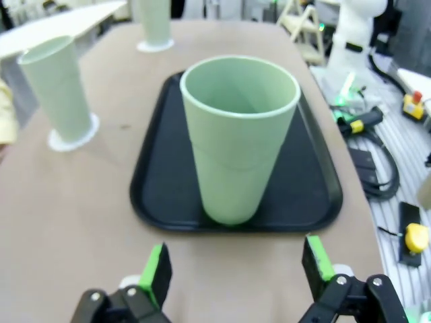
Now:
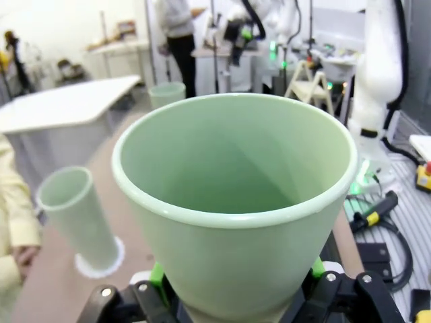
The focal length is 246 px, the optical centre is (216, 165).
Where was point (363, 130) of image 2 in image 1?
[348, 43]
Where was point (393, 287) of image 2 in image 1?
[380, 195]
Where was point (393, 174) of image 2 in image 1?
[379, 97]
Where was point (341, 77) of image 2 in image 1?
[333, 21]
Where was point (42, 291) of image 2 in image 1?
[12, 174]
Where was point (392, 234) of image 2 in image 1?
[377, 146]
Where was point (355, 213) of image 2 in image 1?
[339, 118]
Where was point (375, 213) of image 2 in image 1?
[359, 121]
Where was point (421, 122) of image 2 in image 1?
hidden
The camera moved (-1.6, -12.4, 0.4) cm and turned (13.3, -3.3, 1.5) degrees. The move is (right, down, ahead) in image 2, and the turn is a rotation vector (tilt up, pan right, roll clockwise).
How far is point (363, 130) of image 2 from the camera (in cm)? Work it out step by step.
Same point in image 1: (348, 43)
Lens distortion: too large to triangulate
Depth by eye ≈ 62.0 cm
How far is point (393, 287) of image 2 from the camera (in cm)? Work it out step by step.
Same point in image 1: (380, 195)
Lens distortion: too large to triangulate
Depth by eye ≈ 40.4 cm
